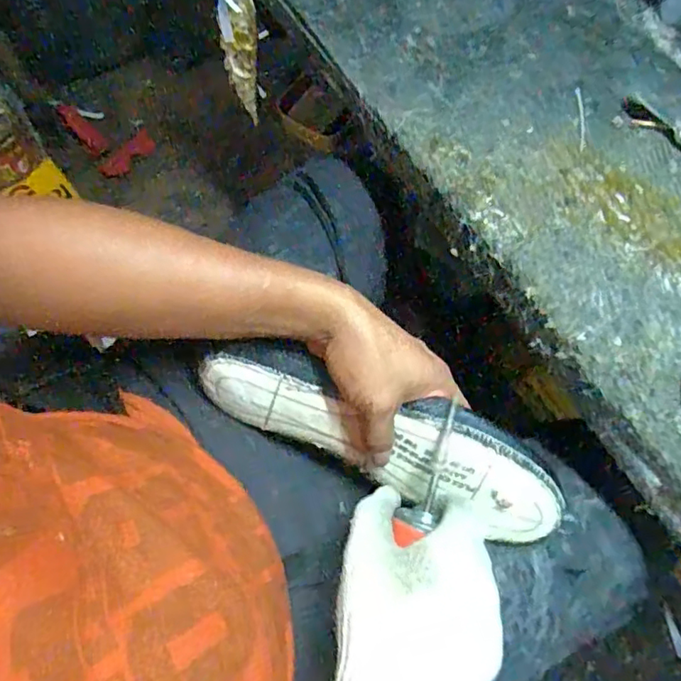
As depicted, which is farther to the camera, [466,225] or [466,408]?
[466,225]

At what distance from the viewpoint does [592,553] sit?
0.456 m

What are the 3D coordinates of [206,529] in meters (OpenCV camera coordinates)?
(-0.083, 0.114, 0.350)

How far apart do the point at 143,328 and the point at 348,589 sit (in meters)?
0.210

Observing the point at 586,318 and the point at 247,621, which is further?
the point at 586,318

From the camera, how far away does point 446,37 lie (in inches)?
19.51

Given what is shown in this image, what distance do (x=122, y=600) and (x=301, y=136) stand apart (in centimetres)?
43.6

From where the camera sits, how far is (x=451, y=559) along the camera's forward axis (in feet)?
1.189

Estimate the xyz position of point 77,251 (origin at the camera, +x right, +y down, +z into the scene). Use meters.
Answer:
(-0.164, -0.056, 0.331)

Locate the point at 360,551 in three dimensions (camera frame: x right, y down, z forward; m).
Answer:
(0.010, 0.128, 0.364)

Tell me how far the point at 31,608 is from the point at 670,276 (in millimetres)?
442

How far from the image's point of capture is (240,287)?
36.7 centimetres

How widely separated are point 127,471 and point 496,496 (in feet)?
0.837

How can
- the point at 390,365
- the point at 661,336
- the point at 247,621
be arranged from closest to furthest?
the point at 247,621 → the point at 390,365 → the point at 661,336

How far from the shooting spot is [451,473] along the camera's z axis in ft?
1.372

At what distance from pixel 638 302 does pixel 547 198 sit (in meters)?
0.100

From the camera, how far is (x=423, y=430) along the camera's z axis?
408 mm

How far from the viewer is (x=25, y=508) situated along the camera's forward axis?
24.3 cm

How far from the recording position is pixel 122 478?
0.323 metres

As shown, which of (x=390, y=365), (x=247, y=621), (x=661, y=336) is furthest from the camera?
(x=661, y=336)

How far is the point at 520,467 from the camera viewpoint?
1.350 ft

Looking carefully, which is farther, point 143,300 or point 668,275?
point 668,275

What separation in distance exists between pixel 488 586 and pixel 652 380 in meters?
0.178
